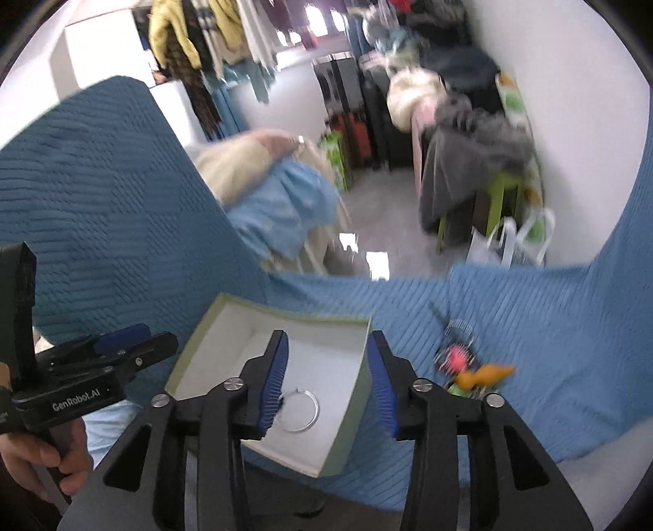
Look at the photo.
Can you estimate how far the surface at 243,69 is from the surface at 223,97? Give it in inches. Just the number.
26.6
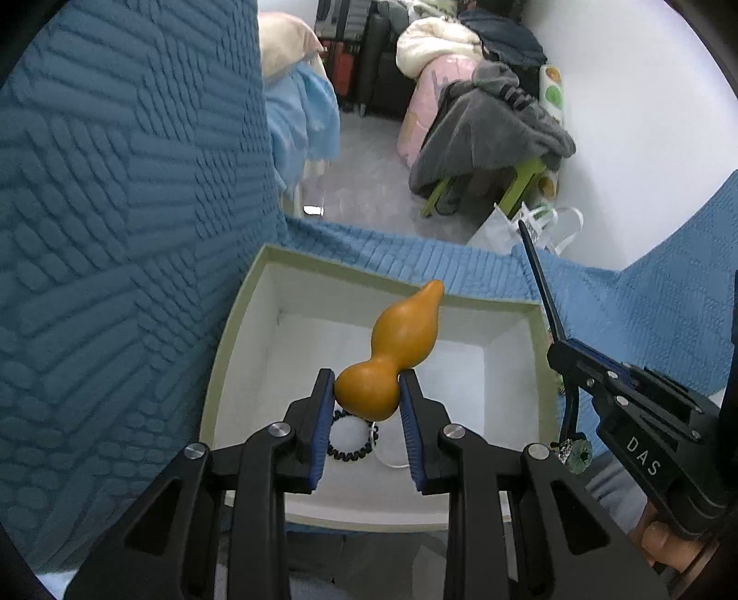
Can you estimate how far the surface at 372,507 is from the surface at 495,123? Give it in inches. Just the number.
32.8
